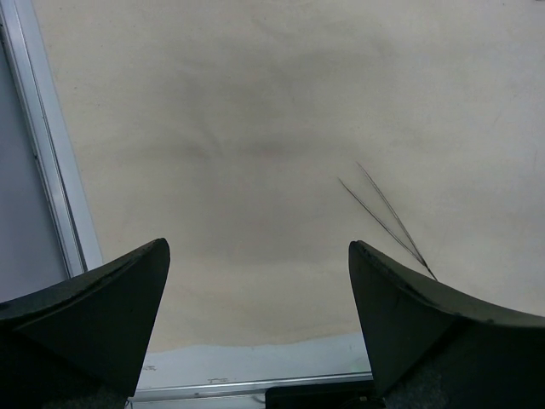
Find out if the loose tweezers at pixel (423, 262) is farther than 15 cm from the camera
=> yes
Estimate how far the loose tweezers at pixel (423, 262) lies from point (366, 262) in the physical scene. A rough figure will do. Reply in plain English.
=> Best guess: 20 cm.
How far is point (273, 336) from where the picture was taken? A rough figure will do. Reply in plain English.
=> I'd estimate 31 cm.
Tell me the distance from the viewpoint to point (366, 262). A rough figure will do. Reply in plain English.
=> The camera is 12 cm from point (366, 262).
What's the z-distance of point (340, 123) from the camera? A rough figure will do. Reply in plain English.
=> 24 cm.
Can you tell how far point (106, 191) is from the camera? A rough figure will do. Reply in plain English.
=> It's 25 cm away.
